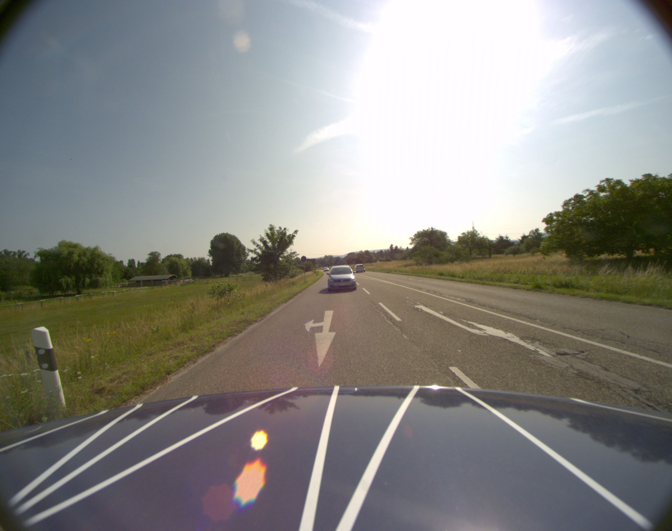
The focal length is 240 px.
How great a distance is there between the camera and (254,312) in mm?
9240

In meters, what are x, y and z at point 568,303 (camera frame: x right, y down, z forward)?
(7.73, 1.19, 7.89)

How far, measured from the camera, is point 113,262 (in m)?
65.4

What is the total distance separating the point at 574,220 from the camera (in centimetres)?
2044

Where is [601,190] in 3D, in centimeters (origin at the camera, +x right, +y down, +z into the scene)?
(2191, -644, 1955)

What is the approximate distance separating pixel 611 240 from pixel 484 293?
17480 mm

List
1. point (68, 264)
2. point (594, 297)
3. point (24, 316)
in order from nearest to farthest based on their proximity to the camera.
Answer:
point (594, 297) < point (24, 316) < point (68, 264)

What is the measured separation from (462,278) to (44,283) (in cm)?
8600

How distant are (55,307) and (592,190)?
6439 centimetres

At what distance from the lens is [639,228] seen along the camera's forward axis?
699 inches

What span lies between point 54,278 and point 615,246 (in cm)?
9409

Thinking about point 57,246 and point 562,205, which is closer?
point 562,205

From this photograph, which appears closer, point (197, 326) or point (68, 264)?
point (197, 326)

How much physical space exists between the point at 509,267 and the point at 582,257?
5.15 meters

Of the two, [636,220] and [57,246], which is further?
[57,246]

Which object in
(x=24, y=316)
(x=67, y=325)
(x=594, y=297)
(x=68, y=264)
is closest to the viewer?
(x=594, y=297)

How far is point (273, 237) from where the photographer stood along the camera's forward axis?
2403 cm

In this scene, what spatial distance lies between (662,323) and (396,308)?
244 inches

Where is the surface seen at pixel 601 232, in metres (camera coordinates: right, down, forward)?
(22.18, -3.00, 19.80)

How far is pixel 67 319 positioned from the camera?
68.4 feet

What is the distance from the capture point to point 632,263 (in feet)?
61.9

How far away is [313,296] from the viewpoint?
1363cm

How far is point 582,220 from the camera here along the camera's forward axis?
23676mm
